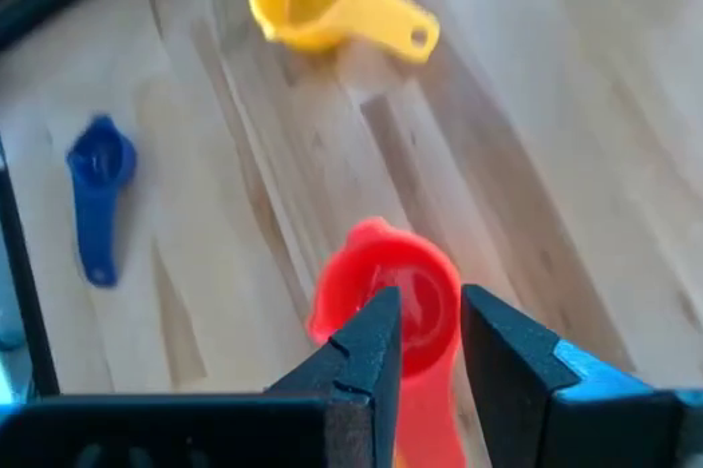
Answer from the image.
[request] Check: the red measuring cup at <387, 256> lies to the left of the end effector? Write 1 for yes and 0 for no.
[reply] 1
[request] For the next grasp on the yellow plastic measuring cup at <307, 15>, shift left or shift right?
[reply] left
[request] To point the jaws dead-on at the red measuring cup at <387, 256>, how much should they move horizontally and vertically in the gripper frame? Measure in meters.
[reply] left: 0.016 m, then down: 0.050 m
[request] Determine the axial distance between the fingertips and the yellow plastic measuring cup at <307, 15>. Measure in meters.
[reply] 0.245 m
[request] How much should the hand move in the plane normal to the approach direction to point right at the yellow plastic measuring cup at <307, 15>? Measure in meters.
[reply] left: 0.074 m, then up: 0.091 m
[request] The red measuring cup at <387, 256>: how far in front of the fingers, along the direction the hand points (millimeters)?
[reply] 141 mm
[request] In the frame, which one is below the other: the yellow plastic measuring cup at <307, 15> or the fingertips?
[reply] the fingertips
